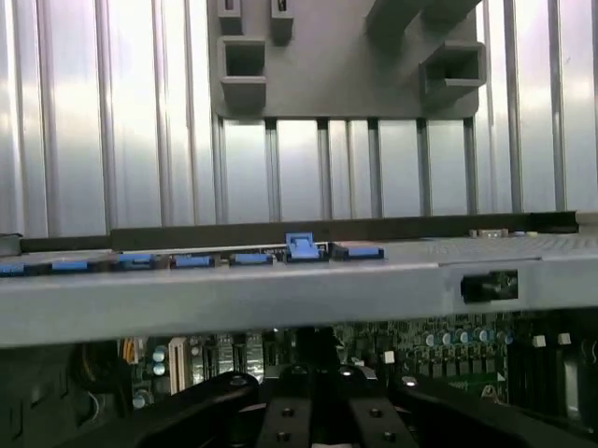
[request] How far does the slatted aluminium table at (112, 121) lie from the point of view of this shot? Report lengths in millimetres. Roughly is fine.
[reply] Around 263 millimeters
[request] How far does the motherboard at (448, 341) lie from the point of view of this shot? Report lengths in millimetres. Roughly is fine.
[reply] Around 267 millimeters
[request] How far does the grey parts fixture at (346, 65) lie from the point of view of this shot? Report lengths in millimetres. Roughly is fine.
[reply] Around 279 millimeters
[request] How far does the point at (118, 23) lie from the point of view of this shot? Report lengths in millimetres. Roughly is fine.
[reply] Around 264 millimeters
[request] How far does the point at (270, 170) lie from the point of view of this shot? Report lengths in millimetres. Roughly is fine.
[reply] Around 279 millimeters
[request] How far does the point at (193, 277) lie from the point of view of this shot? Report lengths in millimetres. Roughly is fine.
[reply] Around 108 millimeters
